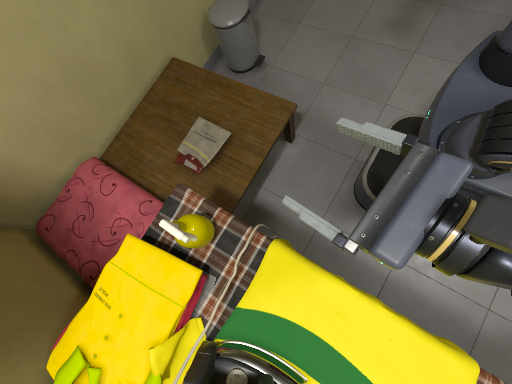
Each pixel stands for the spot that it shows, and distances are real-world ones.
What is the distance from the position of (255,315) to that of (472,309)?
43.48 inches

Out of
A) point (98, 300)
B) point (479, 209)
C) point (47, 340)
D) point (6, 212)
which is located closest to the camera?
point (479, 209)

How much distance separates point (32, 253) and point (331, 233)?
1.330m

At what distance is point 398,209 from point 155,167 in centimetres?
117.1

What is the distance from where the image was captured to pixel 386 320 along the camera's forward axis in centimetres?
46.6

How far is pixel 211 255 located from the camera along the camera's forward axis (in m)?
0.585

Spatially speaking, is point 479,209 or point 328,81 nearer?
point 479,209

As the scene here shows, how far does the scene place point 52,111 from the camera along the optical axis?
987 millimetres

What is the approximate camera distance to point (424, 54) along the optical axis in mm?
1352

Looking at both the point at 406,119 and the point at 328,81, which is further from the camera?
the point at 328,81

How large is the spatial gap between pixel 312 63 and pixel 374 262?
1308 millimetres

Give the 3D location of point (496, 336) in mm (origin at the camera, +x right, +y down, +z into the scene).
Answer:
(1035, 622, 950)

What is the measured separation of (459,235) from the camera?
16.8 centimetres

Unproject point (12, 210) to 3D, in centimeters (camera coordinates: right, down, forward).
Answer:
(-114.0, 8.7, 103.3)

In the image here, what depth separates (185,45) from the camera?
4.580 ft

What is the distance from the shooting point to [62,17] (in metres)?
0.876

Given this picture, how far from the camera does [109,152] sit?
125.0 cm

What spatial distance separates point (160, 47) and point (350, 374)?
1.631m

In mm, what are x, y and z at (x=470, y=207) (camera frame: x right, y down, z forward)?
(167, 12, 172)

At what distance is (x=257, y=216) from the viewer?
1.304 meters

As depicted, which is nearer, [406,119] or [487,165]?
[487,165]

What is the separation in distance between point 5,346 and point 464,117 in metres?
1.317

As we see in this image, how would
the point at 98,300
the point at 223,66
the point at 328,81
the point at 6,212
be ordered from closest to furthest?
the point at 98,300
the point at 6,212
the point at 328,81
the point at 223,66
